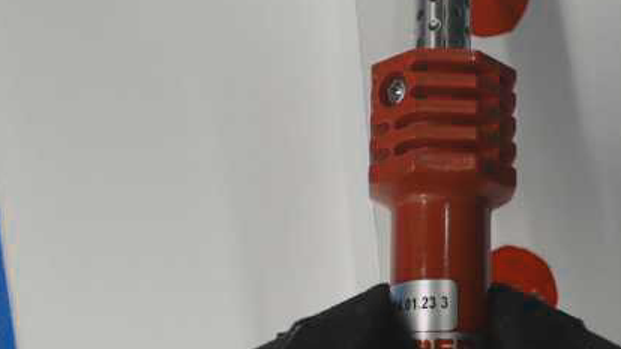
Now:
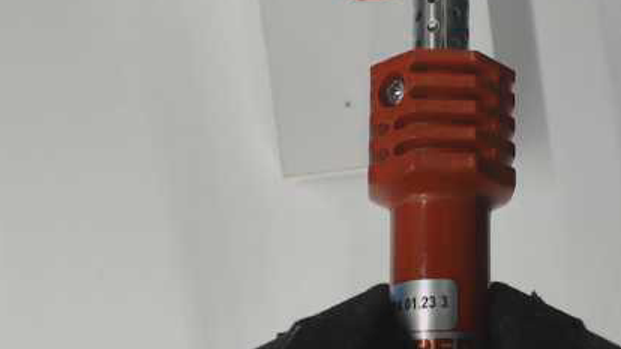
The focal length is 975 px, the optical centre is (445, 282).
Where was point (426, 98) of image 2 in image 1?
moved
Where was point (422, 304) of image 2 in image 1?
moved
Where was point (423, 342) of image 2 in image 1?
moved
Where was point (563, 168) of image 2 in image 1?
out of view
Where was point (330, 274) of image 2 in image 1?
out of view
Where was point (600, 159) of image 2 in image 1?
out of view
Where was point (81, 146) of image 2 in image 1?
out of view
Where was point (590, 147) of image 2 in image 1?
out of view
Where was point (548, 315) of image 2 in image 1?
on the gripper
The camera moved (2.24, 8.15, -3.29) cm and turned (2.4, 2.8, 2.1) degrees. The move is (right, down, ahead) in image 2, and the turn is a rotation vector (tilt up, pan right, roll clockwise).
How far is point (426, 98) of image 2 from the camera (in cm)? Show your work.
Match in image 1: it moved, so can't triangulate
Estimated depth ≈ 15.3 cm
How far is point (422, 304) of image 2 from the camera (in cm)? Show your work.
Match in image 1: it moved, so can't triangulate
Estimated depth ≈ 14.9 cm
